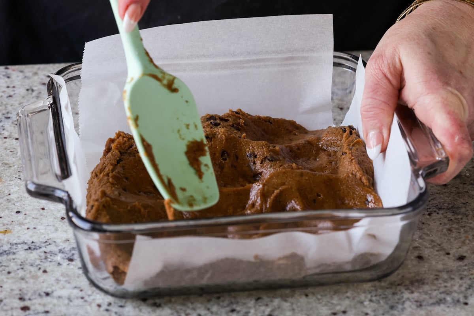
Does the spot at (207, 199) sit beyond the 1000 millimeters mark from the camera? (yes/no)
no
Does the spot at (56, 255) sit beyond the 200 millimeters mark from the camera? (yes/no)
yes
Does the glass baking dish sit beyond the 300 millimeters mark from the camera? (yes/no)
yes
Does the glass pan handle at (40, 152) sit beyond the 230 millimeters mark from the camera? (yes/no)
yes
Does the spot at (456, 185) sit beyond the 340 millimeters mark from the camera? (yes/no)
yes
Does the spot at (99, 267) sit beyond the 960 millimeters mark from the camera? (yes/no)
no
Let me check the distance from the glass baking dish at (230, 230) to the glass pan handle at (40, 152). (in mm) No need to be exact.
143
